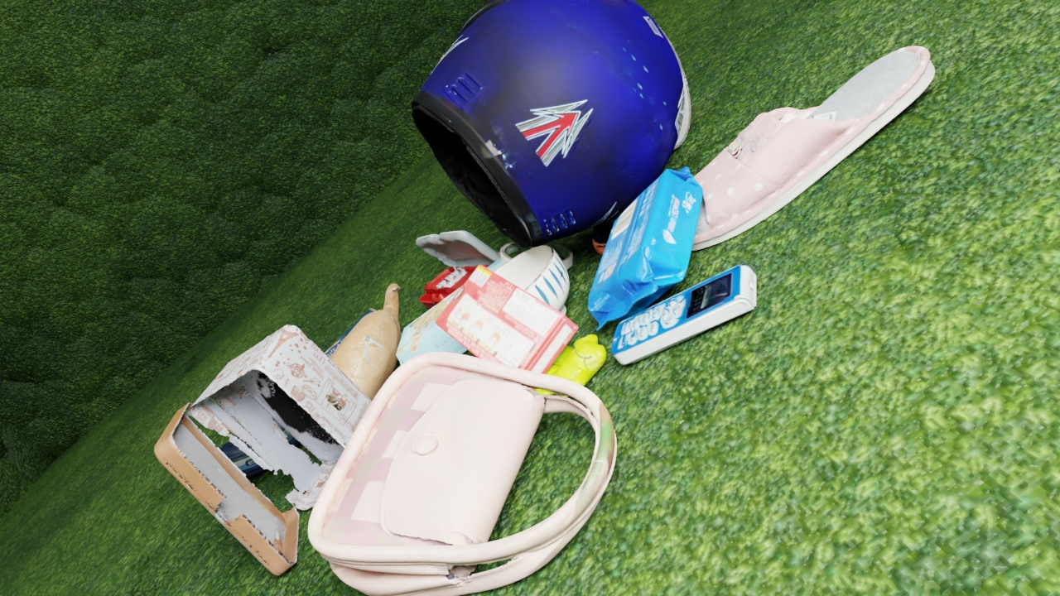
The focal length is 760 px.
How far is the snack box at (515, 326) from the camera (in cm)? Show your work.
Opposite edges: (456, 296), (558, 356)
Real size across the view ≈ 11.0 cm
Size in pixels = √((558 - 456)² + (356 - 296)²) = 118 px
Distance = focal length × real size / size in pixels = 760 × 11.0 / 118 = 70.8 cm
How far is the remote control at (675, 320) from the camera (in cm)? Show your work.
Opposite edges: (611, 350), (756, 282)
Real size across the view ≈ 12.9 cm
Size in pixels = √((756 - 611)² + (350 - 282)²) = 160 px
Distance = focal length × real size / size in pixels = 760 × 12.9 / 160 = 61.3 cm
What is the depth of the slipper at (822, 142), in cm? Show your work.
Opposite edges: (695, 235), (929, 53)
Real size across the view ≈ 27.2 cm
Size in pixels = √((929 - 695)² + (235 - 53)²) = 296 px
Distance = focal length × real size / size in pixels = 760 × 27.2 / 296 = 69.8 cm
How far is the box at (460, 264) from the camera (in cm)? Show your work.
Opposite edges: (426, 252), (497, 252)
Real size across the view ≈ 10.0 cm
Size in pixels = 497 - 426 = 71 px
Distance = focal length × real size / size in pixels = 760 × 10.0 / 71 = 107.0 cm
